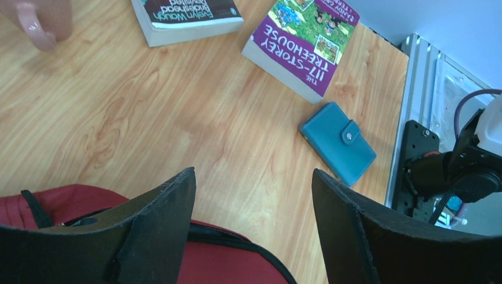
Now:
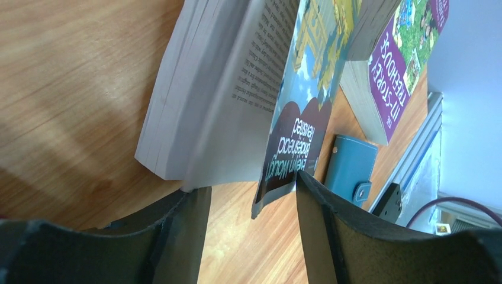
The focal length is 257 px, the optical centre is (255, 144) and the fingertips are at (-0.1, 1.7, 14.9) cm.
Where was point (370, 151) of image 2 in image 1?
[332, 109]
